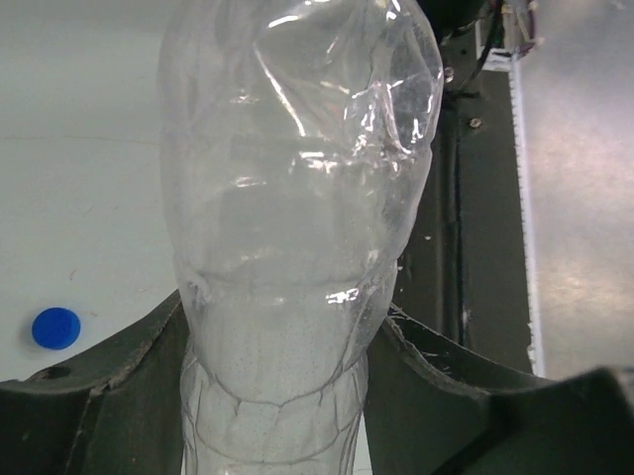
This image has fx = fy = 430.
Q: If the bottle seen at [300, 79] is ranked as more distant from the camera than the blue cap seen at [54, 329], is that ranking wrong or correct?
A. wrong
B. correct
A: A. wrong
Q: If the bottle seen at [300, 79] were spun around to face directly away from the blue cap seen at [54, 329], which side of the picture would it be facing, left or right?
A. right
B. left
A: A. right
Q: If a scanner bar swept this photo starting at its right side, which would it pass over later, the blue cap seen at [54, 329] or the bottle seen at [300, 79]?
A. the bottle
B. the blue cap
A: B. the blue cap
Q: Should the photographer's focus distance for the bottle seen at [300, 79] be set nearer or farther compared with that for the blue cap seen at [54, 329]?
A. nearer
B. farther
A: A. nearer
